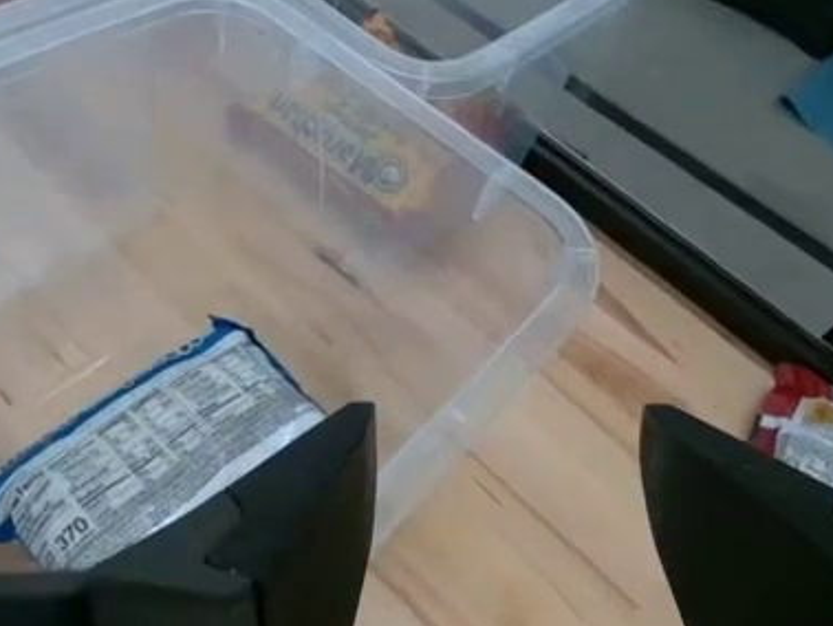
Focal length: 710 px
Q: How far should I advance the hand so its fingertips are level with the blue packet at column 186, row 428? A rough figure will do.
A: 123 millimetres
Q: Looking at the image, how far left or right of the fingertips is the blue packet at column 186, row 428? A rough figure will do.
A: 99 millimetres left
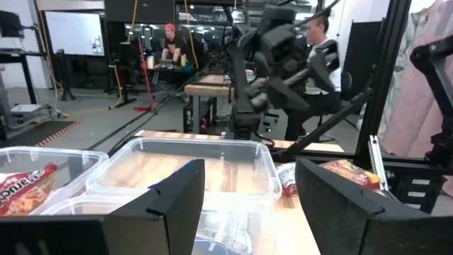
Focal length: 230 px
Q: How far should I advance the hand so its fingertips are level with the red Maruchan packet at column 25, row 187? A rough figure will do.
A: 133 millimetres
Q: Looking at the image, how far left or right of the fingertips is the red Maruchan packet at column 25, row 187? A rough figure will do.
A: 253 millimetres left
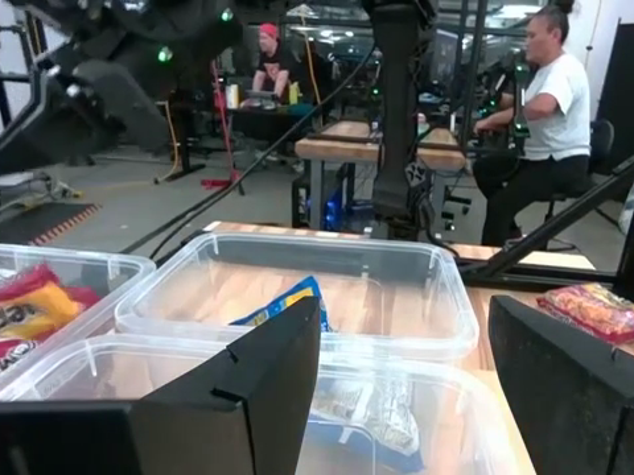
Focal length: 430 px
Q: How far should I advance the hand so its fingertips are level with the red Maruchan packet at column 27, row 308? A rough figure will do.
A: 151 millimetres
Q: Looking at the image, how far left or right of the fingertips is the red Maruchan packet at column 27, row 308? A rough figure will do.
A: 235 millimetres left
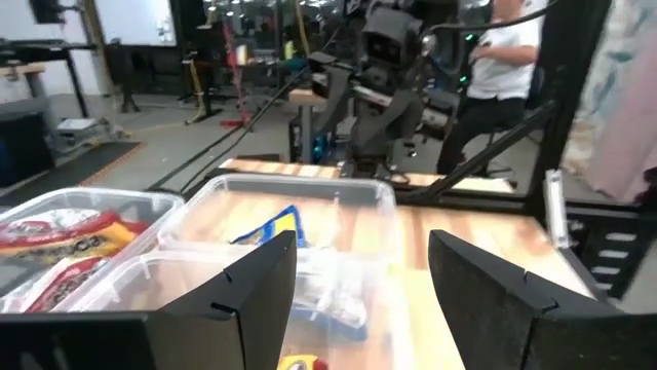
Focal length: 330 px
Q: How far should I advance the hand so its fingertips are level with the red Maruchan packet at column 72, row 271? A rough figure will do.
A: 161 millimetres
Q: Looking at the image, how far left or right of the fingertips is the red Maruchan packet at column 72, row 271? A rough figure will do.
A: 250 millimetres left
